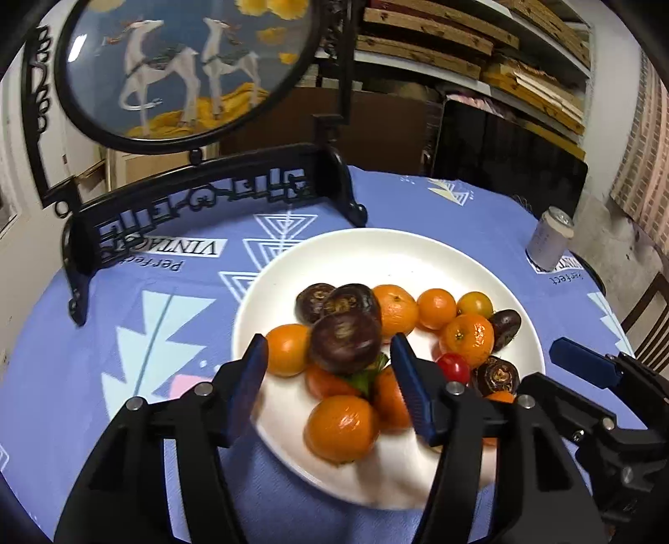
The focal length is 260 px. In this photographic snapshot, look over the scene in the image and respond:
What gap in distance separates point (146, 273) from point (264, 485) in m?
0.25

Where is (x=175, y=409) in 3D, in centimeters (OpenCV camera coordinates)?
(-5.2, 4.5, 6.5)

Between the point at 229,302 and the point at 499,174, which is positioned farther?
the point at 499,174

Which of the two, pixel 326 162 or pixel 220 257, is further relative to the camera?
pixel 326 162

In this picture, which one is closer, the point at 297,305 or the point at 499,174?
the point at 297,305

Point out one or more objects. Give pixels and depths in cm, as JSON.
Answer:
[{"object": "red tomato", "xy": [453, 368], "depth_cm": 14.7}, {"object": "drink can", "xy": [549, 238], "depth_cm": 27.9}, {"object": "white plate", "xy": [376, 260], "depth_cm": 26.4}, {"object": "dark purple fruit", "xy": [344, 342], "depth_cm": 12.9}]

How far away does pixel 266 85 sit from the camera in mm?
221

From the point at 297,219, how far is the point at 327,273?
126mm

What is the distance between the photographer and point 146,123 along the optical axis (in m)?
0.18

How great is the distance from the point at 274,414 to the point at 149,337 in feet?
0.46

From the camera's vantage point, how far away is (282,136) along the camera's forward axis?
0.90 meters

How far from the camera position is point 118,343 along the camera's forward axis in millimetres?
169

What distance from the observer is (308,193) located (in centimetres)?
35.5

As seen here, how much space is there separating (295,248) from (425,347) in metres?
0.14

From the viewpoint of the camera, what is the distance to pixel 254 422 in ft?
0.39

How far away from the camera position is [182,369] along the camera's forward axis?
0.17m

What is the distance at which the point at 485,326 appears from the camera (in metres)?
0.17

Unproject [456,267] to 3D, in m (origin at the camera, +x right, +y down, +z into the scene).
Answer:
(0.134, -0.006, 0.253)
